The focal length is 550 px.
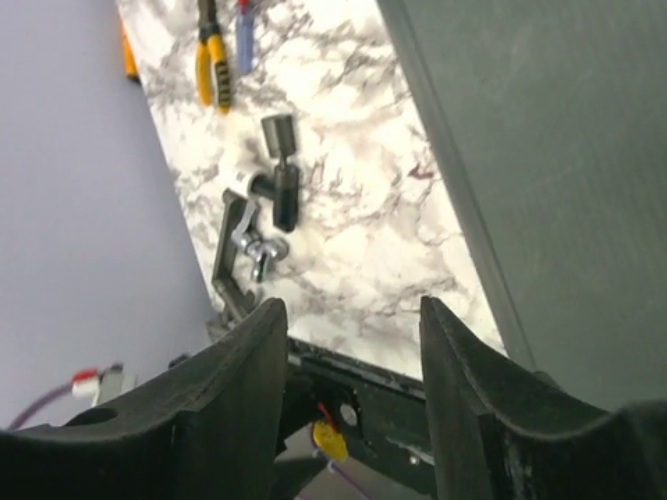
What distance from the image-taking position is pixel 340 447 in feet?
2.326

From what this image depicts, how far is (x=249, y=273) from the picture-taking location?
2.462 ft

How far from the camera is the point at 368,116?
1.516 ft

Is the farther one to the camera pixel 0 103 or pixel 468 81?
pixel 0 103

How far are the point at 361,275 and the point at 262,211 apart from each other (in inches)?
6.74

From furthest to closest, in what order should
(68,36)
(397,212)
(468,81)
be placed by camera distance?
(68,36) → (397,212) → (468,81)

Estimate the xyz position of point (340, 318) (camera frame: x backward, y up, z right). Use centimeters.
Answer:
(-61.2, -7.6, 0.9)

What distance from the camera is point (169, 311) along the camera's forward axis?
0.914m

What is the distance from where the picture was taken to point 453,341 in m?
0.102

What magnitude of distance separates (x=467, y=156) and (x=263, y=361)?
187 millimetres

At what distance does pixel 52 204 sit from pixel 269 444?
2.592 ft

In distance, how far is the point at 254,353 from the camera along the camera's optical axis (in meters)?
0.105

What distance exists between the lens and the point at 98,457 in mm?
49

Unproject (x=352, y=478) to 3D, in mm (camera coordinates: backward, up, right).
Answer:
(-722, -299, 26)

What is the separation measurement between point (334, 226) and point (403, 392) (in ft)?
0.623

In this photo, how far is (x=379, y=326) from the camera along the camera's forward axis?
22.10 inches

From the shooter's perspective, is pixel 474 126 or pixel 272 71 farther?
pixel 272 71

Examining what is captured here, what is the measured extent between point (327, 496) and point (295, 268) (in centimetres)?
36.5

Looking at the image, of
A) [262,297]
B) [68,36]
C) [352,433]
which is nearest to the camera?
[352,433]

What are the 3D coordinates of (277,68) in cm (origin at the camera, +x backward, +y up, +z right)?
(-53.9, 17.9, -5.5)

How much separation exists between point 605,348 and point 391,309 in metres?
0.299

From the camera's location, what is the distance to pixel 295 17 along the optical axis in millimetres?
491

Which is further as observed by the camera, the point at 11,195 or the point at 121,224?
the point at 121,224
